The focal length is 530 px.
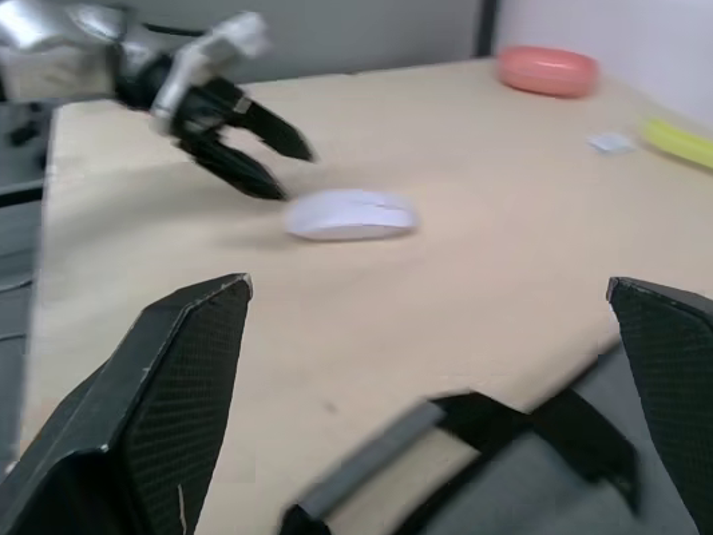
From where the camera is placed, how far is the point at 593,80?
67.4cm

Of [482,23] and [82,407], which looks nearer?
[82,407]

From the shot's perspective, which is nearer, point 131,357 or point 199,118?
point 131,357

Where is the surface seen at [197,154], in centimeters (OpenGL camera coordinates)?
(-12.4, 8.8, -41.4)

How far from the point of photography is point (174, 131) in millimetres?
395

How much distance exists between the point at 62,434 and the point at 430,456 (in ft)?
0.79

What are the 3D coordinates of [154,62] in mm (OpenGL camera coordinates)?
(-148, 150, -385)

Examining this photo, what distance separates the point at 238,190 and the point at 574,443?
0.32 m

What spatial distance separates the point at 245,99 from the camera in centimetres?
41.2

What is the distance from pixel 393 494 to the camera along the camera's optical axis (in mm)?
260

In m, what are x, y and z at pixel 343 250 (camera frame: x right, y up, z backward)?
(-0.010, 0.013, -0.409)

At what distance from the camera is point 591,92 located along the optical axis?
703mm

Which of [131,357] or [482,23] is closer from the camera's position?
[131,357]

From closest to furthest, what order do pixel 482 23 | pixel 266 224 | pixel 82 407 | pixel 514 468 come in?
pixel 82 407
pixel 514 468
pixel 266 224
pixel 482 23

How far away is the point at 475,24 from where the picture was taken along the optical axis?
0.85 meters

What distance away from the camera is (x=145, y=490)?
0.06 m

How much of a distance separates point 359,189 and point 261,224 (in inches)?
3.67

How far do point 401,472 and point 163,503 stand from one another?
220 millimetres

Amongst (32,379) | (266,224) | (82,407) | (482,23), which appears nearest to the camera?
(82,407)

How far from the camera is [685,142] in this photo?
1.765 feet

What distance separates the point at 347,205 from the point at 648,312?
1.189ft

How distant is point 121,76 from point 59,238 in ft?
0.44

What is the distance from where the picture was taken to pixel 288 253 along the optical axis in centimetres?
40.4
